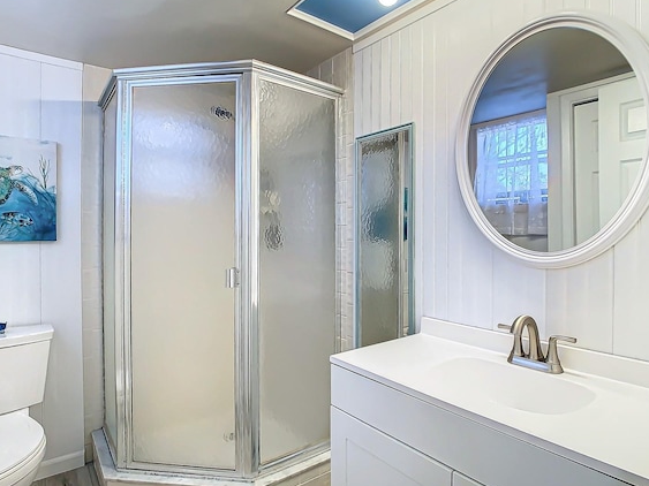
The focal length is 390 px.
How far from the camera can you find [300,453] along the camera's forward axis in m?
1.95

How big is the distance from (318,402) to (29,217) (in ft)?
5.87

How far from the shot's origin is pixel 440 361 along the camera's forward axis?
1.31 m

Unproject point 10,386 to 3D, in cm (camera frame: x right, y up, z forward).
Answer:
(-145, -67, 186)

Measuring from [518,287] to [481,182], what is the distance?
0.39 m

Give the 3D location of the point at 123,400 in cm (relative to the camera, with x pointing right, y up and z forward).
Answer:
(-95, -74, 189)

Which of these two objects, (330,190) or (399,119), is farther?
(330,190)

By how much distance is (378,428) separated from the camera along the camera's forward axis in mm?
1160

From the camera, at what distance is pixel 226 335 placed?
187 centimetres

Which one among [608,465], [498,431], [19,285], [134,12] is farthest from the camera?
[19,285]

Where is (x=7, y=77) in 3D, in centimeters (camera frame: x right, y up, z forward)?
(-163, 85, 206)

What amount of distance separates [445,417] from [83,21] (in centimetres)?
216

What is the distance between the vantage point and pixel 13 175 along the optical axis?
6.74 ft

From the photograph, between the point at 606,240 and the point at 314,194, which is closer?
the point at 606,240

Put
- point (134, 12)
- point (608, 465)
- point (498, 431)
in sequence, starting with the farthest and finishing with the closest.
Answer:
point (134, 12) > point (498, 431) > point (608, 465)

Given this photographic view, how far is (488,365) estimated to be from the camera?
1276 millimetres

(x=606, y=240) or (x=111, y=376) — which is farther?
(x=111, y=376)

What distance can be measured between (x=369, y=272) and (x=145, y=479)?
139cm

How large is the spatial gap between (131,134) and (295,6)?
95 centimetres

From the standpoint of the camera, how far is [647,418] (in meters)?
0.87

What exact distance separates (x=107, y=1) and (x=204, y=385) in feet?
5.70

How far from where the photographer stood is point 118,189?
188 centimetres

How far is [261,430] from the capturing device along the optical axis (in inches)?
72.2
